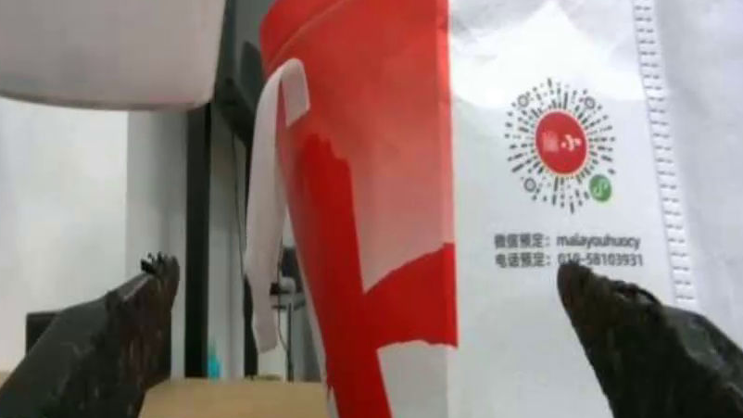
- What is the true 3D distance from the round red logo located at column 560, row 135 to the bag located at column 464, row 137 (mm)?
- 41 millimetres
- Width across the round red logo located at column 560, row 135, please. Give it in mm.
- 22 millimetres
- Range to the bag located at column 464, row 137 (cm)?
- 19.9 centimetres
